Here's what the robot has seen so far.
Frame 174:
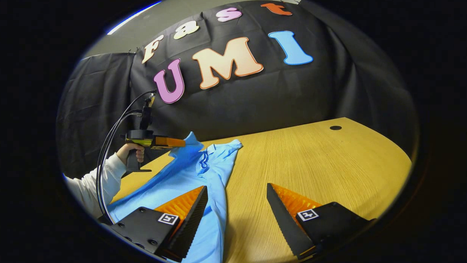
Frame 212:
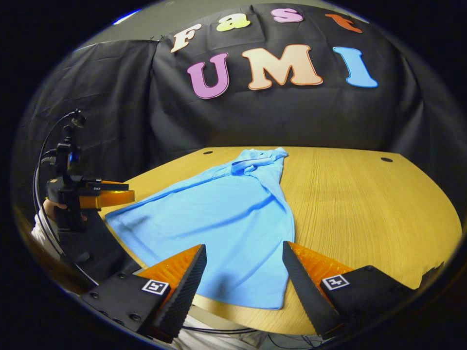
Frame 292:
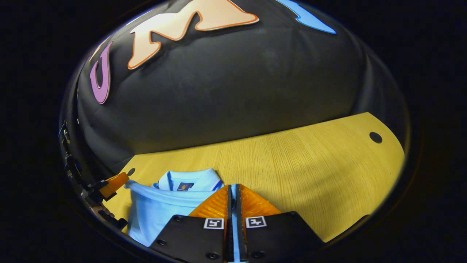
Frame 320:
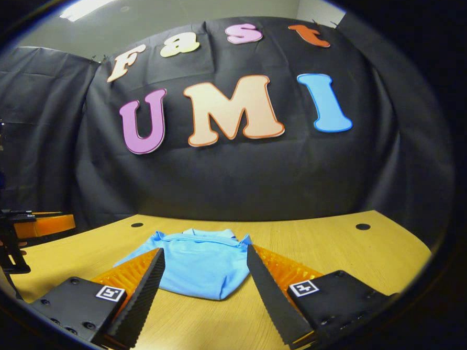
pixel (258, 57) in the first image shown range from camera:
19.8 inches.
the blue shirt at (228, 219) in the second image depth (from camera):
10.1 inches.
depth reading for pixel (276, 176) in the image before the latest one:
7.3 inches.
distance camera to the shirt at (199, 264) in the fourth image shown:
12.3 inches.
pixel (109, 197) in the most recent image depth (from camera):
27.2 inches.
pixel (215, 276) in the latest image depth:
10.4 inches.
